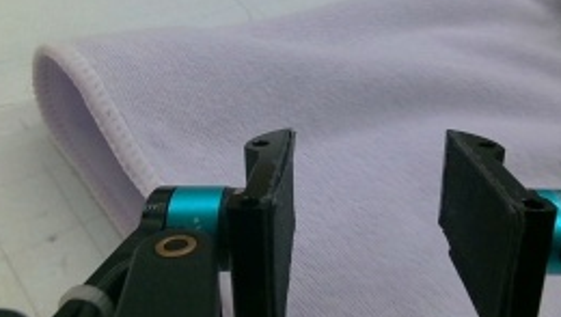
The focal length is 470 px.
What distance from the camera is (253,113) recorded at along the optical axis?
16.9 centimetres

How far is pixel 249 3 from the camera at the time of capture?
0.25 metres

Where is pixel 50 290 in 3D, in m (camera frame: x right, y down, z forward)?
(-0.060, 0.034, 0.129)

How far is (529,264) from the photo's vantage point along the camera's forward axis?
2.70 inches

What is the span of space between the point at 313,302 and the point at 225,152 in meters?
0.06

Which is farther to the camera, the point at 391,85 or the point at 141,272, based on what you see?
the point at 391,85

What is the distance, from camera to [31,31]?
0.20 m

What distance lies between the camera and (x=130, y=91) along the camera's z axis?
0.466ft

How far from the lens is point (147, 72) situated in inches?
5.97

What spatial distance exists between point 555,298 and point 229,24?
182 mm

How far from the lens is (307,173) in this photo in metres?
0.17

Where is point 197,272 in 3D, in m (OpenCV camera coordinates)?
(-0.011, 0.015, 0.063)

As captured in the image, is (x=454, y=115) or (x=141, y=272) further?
(x=454, y=115)

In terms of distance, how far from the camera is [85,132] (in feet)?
0.48

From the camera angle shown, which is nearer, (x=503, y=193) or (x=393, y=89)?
(x=503, y=193)

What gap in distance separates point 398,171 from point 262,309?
11.4 centimetres

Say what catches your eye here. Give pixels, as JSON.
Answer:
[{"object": "towel", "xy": [406, 59]}]

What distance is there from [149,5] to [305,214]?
0.14m
